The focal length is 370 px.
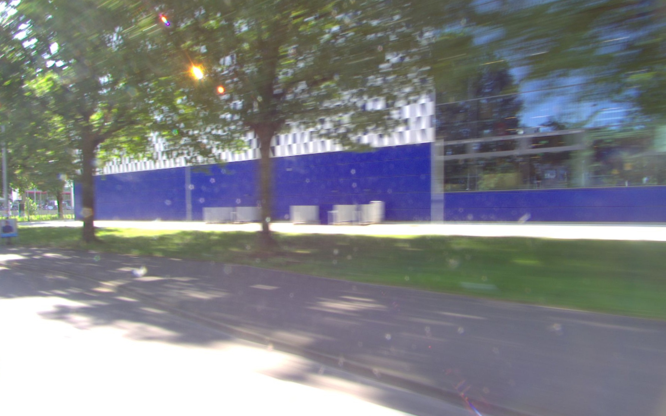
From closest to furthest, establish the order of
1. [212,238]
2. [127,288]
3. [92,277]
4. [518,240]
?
[127,288], [92,277], [518,240], [212,238]

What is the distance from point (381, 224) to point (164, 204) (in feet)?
74.3

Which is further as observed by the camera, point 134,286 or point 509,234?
point 509,234

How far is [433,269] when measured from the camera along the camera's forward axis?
27.0 feet

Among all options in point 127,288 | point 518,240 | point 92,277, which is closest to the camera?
point 127,288

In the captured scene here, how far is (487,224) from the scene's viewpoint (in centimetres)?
2086

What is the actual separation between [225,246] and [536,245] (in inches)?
439

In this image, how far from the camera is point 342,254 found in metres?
11.7

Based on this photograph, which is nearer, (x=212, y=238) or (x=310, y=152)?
(x=212, y=238)

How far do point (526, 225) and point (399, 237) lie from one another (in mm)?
8629

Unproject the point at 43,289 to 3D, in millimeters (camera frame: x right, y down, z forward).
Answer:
(-6162, 1671, 7628)

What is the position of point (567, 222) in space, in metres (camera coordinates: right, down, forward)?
(12.28, 0.73, 19.55)

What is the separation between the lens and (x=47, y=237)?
19.6m

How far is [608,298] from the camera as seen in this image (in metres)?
5.53

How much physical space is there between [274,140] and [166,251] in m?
5.72

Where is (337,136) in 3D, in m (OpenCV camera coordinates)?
(0.17, -2.41, 13.00)

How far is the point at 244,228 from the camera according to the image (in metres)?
22.1

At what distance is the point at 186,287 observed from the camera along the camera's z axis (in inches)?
286

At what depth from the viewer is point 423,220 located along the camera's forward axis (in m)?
23.1

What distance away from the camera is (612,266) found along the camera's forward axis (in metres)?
8.52

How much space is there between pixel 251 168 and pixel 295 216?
7.73 metres

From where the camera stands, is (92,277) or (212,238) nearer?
(92,277)

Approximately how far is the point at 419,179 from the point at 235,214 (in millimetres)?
15518
